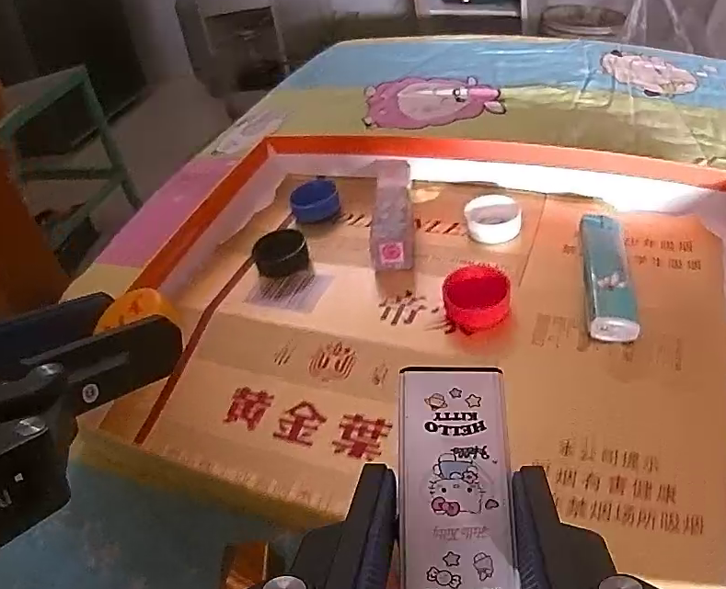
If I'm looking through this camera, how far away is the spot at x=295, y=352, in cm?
Around 26.0 cm.
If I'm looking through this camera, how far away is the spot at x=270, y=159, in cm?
Around 37.6 cm.
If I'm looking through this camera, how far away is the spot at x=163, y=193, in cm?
Around 41.3 cm.
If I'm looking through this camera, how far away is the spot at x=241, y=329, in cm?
Around 27.7 cm.
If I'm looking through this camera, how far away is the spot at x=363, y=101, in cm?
Around 46.8 cm.
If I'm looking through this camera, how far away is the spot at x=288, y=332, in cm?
Around 26.8 cm.
